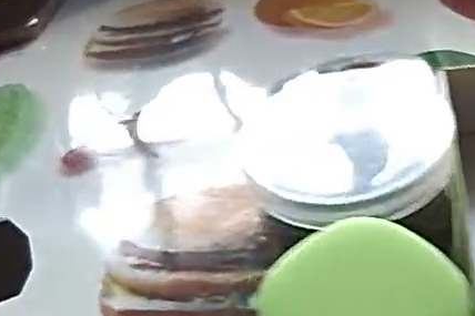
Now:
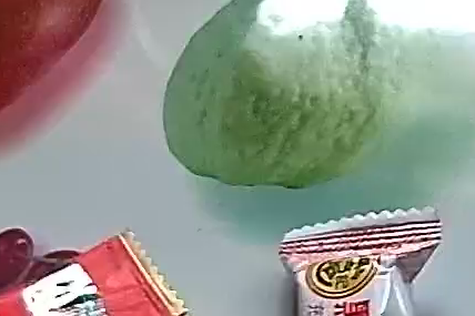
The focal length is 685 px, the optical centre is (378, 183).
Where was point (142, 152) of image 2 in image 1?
out of view
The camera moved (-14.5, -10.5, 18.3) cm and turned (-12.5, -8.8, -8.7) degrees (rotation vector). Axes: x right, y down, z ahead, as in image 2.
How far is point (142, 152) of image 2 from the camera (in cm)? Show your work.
In image 1: out of view, so can't triangulate
Estimated depth ≈ 17.1 cm
